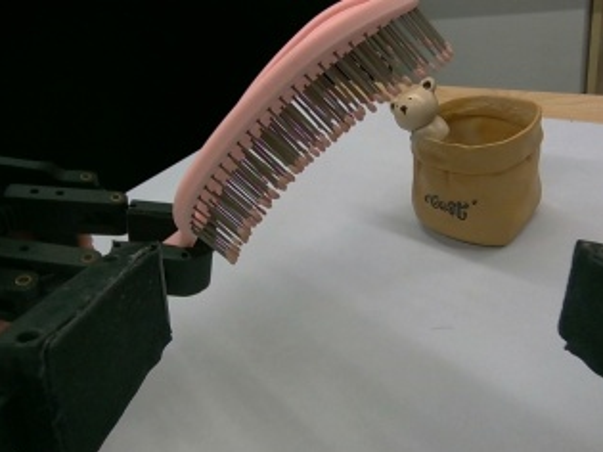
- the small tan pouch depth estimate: 23.7 centimeters
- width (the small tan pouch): 7.3 centimeters
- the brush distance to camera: 12.9 centimeters
